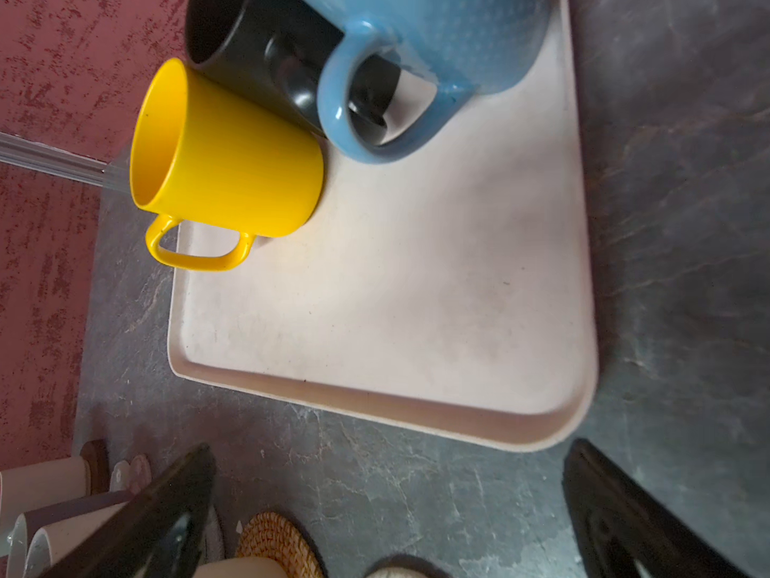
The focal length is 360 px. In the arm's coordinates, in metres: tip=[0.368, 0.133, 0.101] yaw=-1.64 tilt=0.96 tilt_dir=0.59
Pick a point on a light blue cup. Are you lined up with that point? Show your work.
Light blue cup: pixel (449, 11)
Going straight down, the gripper lands at: (504, 419)
Gap right in the picture ≈ 0.022 m (as if seen from straight overhead; perspective puts the point's pixel left of the landing spot)
Gap up in the picture ≈ 0.127 m
Picture right, in the arm's axes = (cos(yaw), sin(yaw)) = (cos(-1.64), sin(-1.64)) = (-0.069, -0.998)
Picture up, in the arm's axes = (-sin(yaw), cos(yaw)) = (0.998, -0.069)
Move = gap right · picture right + gap up · picture up = 0.022 · (-0.069, -0.998) + 0.127 · (0.998, -0.069) = (0.125, -0.031) m
New position = tip + move = (0.368, 0.133) + (0.125, -0.031) = (0.493, 0.102) m
Distance to move = √(0.125² + (-0.031)²) = 0.129 m
Lined up (within 0.02 m)? 0.129 ≥ 0.02, so no
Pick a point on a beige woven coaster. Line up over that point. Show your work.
Beige woven coaster: pixel (271, 538)
Going straight down, the gripper lands at: (504, 419)
Gap right in the picture ≈ -0.167 m
Gap up in the picture ≈ -0.087 m
Picture right, in the arm's axes = (cos(yaw), sin(yaw)) = (cos(-1.64), sin(-1.64)) = (-0.069, -0.998)
Picture up, in the arm's axes = (-sin(yaw), cos(yaw)) = (0.998, -0.069)
Move = gap right · picture right + gap up · picture up = -0.167 · (-0.069, -0.998) + (-0.087) · (0.998, -0.069) = (-0.075, 0.173) m
New position = tip + move = (0.368, 0.133) + (-0.075, 0.173) = (0.293, 0.306) m
Distance to move = √((-0.075)² + 0.173²) = 0.189 m
Lined up already (within 0.02 m)? 0.189 ≥ 0.02, so no
